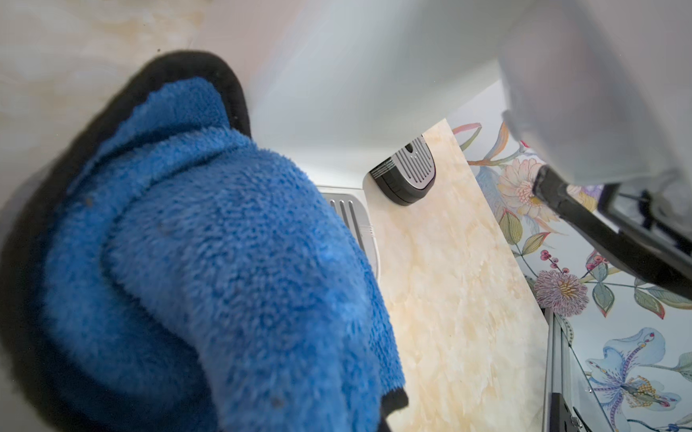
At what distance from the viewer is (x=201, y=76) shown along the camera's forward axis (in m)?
0.069

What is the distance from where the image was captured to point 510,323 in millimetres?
391

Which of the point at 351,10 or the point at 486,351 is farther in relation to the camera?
the point at 486,351

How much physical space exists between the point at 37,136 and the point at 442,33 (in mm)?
165

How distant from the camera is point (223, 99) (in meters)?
0.077

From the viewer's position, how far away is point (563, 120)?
0.228 ft

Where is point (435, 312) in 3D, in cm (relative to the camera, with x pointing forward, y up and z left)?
(27.0, -8.7, -8.6)

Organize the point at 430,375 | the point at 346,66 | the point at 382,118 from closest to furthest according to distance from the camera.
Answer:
1. the point at 346,66
2. the point at 382,118
3. the point at 430,375

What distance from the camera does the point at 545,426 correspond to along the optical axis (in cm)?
35.3

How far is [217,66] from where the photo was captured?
7.4 centimetres

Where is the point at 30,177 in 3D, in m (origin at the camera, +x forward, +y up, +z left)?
(0.096, 0.014, 0.123)

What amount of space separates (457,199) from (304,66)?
378 millimetres

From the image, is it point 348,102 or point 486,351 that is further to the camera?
point 486,351

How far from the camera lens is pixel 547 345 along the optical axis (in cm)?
47.0

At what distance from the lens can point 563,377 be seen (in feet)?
1.532

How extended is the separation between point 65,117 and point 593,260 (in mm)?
724

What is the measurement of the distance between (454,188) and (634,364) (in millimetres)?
465
